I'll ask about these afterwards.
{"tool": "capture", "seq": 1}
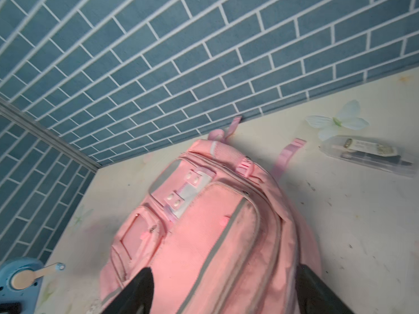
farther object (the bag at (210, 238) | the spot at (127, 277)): The spot at (127, 277).
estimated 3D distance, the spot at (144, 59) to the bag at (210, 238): 17 inches.
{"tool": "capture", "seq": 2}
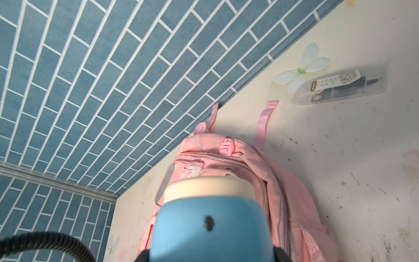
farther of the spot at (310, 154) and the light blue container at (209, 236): The spot at (310, 154).
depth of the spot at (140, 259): 3 inches.
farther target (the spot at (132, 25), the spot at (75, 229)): The spot at (75, 229).
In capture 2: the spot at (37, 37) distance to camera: 18 inches.
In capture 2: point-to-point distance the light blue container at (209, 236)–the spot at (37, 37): 23 inches.
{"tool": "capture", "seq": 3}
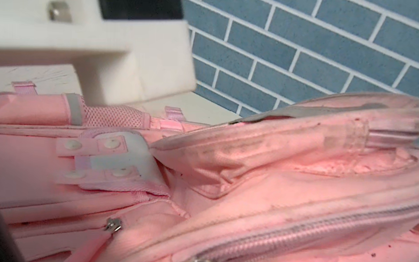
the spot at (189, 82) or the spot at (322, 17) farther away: The spot at (322, 17).
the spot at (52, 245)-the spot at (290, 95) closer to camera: The spot at (52, 245).
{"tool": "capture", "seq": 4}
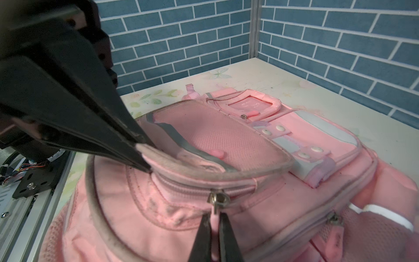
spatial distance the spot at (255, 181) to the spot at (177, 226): 2 inches.
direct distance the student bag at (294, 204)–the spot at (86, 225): 7 inches.
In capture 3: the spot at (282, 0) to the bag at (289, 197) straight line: 18 inches.
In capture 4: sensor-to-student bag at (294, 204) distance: 5 inches.
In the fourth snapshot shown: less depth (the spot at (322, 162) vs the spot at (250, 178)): The spot at (250, 178).
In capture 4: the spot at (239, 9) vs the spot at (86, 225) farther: The spot at (239, 9).
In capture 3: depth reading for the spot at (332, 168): 5 inches.
